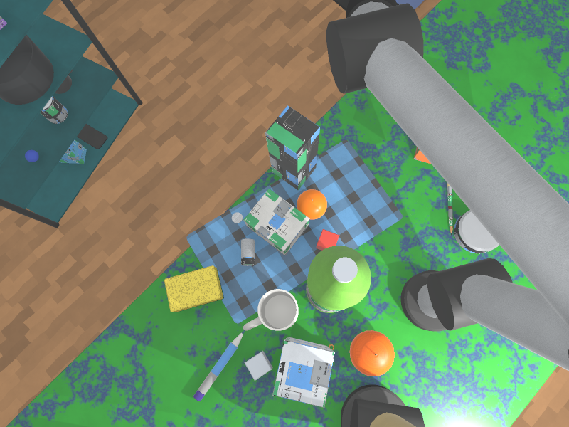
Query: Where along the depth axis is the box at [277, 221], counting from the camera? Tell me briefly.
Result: About 79.4 centimetres from the camera.
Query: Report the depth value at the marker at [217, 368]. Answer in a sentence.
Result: That's 77.4 centimetres.
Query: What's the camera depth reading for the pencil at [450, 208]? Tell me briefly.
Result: Around 84.3 centimetres.
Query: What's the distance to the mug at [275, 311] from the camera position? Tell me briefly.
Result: Estimated at 80.6 centimetres.
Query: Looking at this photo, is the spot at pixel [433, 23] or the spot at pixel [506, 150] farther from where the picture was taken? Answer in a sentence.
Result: My answer is the spot at pixel [433, 23].
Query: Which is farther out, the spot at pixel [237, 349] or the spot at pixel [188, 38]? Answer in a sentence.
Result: The spot at pixel [188, 38] is deeper.
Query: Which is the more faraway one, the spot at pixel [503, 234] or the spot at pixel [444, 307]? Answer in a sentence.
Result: The spot at pixel [444, 307] is further away.
